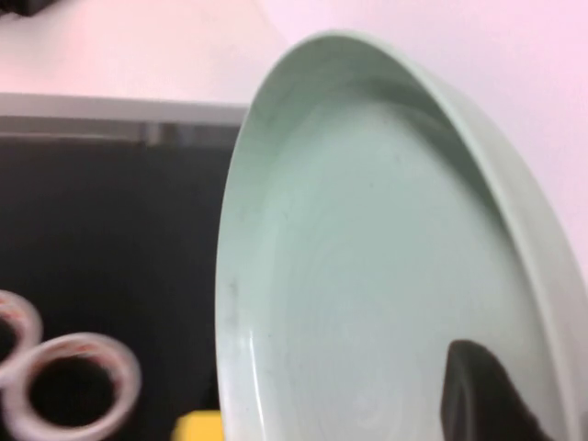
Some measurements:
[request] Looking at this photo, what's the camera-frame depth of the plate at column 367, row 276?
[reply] 0.213 metres, roughly.
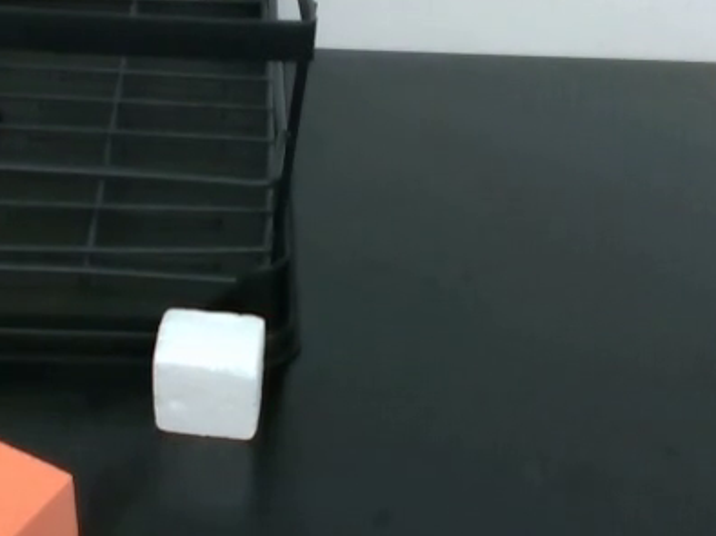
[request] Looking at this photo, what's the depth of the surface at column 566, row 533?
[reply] 0.319 metres, roughly.
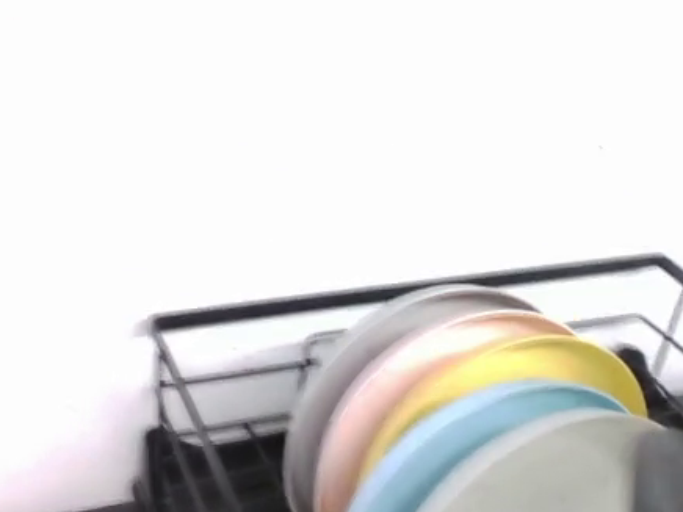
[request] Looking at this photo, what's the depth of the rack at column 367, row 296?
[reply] 0.665 metres, roughly.
